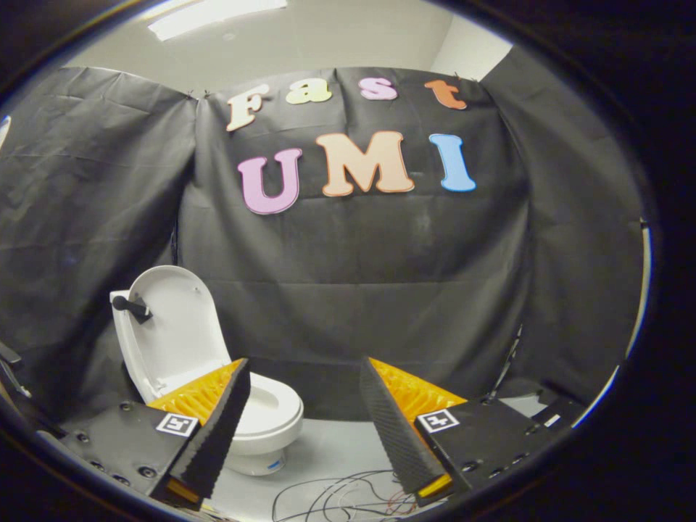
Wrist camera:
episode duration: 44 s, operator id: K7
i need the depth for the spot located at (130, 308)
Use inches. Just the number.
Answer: 16.7
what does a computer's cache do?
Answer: It keeps frequently used data close at hand so it can be accessed faster.
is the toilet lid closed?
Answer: No, the lid is up.
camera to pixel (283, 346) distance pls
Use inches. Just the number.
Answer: 34.6
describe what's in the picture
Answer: A fisheye view past two black and yellow gripper fingers shows a white toilet, loose cables on the floor, and black curtains with colorful letters reading "Fast UMI".
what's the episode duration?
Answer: 44 s
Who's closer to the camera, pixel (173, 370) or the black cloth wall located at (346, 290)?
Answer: pixel (173, 370)
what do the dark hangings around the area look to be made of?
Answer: Black fabric, slightly wrinkled
